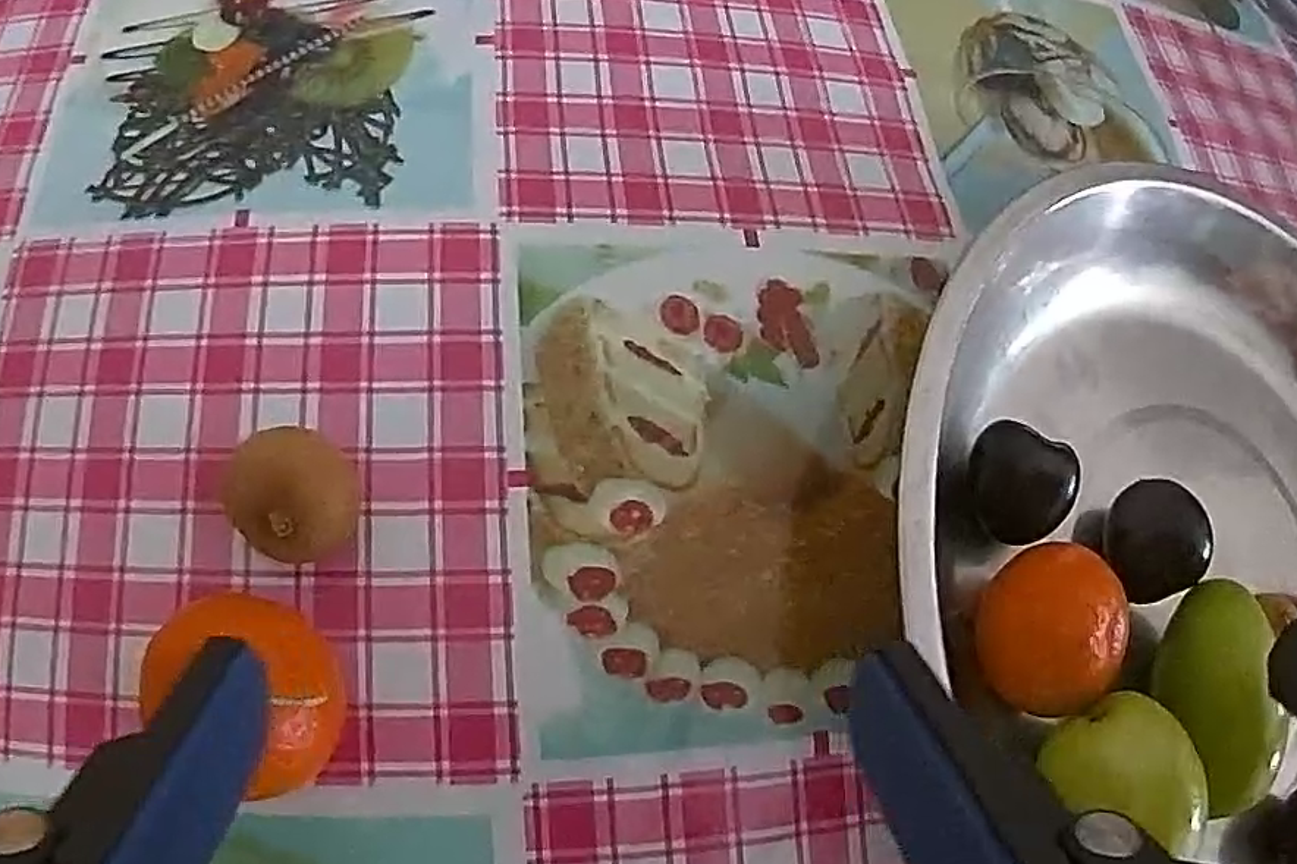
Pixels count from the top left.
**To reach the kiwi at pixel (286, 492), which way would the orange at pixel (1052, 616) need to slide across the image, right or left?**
left

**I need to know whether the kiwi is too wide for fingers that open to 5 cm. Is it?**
no

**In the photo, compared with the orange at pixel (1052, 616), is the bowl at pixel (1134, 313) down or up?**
up

